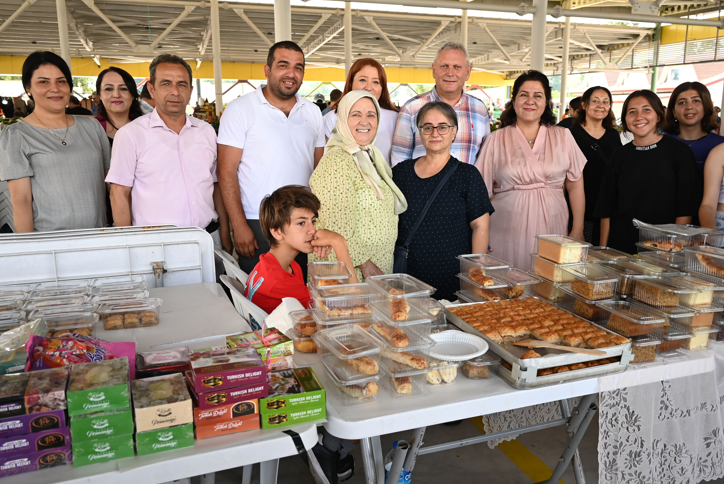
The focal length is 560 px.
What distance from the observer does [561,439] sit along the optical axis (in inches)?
128

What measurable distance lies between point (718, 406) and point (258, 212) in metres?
2.45

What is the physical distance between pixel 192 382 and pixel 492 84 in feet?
111

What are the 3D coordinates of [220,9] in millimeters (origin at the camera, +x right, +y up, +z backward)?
(-3795, 6250, -15360)

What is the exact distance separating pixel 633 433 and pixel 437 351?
2.57 feet

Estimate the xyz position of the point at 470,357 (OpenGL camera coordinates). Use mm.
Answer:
(336, -354, -1712)

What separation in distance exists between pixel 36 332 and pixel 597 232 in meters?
3.55

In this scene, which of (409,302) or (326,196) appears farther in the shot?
(326,196)

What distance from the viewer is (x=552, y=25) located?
1874cm

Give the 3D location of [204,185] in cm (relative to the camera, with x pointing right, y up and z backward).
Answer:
(-90, 33, -327)

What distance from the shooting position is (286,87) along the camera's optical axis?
134 inches

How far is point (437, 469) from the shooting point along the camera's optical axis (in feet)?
9.68

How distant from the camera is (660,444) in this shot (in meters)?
1.99

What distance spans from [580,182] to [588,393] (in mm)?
1983

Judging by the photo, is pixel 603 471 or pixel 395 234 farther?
pixel 395 234

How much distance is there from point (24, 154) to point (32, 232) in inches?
16.0

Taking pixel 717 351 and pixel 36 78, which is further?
pixel 36 78

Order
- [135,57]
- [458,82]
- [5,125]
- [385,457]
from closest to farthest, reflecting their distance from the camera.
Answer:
[385,457]
[458,82]
[5,125]
[135,57]

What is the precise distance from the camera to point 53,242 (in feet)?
8.42

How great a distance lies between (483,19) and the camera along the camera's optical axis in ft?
53.9

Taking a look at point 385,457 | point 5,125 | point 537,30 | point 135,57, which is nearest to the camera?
point 385,457

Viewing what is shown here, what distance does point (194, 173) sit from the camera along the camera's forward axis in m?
3.22

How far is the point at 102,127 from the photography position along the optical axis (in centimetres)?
329
